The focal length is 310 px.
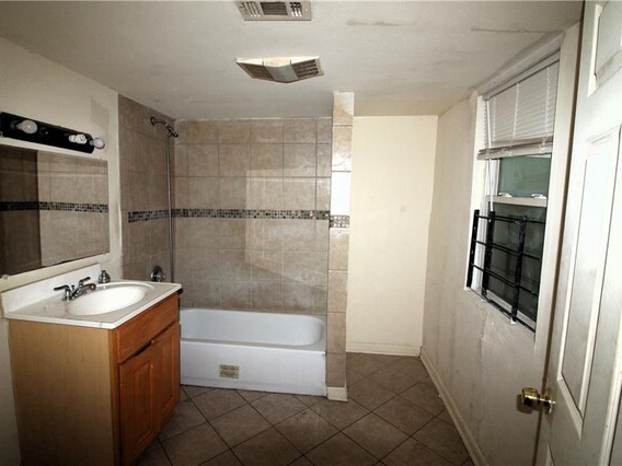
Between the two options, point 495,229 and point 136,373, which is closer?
point 136,373

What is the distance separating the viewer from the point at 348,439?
79.6 inches

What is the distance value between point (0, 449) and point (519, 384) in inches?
98.9

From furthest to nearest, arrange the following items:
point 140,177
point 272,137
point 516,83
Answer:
point 272,137
point 140,177
point 516,83

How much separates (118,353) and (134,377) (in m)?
0.22

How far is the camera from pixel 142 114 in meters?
2.55

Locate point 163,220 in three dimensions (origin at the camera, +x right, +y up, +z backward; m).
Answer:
(-1.41, 0.12, -2.96)

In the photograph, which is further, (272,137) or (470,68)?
(272,137)

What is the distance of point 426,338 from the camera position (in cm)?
299

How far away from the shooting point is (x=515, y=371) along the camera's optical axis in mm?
1523

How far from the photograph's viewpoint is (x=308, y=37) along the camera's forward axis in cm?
144

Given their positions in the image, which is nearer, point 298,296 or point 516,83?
point 516,83

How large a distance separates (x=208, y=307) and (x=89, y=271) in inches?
52.7

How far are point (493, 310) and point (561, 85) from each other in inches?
43.8

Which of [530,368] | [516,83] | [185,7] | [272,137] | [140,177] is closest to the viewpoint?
[185,7]

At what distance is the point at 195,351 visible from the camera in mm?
2487

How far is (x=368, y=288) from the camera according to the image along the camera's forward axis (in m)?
3.13

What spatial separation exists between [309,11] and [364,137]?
184 centimetres

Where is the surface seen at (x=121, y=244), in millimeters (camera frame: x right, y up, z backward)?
(-1423, -87, -2311)

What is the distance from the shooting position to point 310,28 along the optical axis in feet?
4.47

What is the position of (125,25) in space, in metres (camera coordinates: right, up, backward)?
(-0.79, 0.89, -1.32)

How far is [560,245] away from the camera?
1.28 meters

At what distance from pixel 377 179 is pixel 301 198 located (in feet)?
2.43
